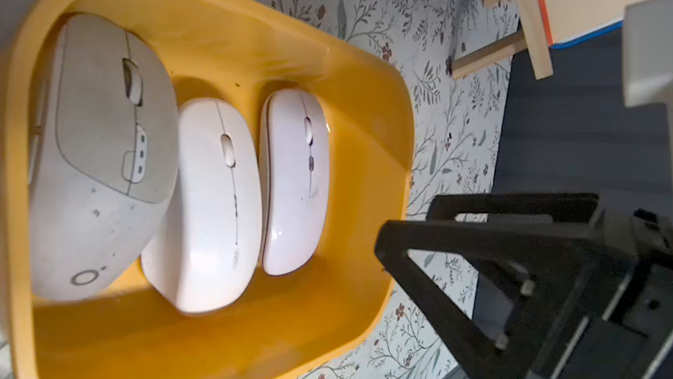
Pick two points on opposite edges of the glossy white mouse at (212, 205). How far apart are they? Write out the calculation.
True size: about 10.1 cm
Edge pixels: (185, 312), (237, 112)
Apparent size = sqrt((237 - 185)^2 + (312 - 112)^2) = 207 px
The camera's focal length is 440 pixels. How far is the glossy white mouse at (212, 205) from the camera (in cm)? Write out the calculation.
Distance from the camera = focal length * true size / apparent size = 440 * 10.1 / 207 = 21.5 cm
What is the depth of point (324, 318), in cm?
29.6
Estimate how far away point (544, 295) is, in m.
0.141
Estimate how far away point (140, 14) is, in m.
0.165
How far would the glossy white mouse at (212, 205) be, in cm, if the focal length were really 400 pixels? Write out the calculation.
Distance from the camera = focal length * true size / apparent size = 400 * 10.1 / 207 = 19.5 cm
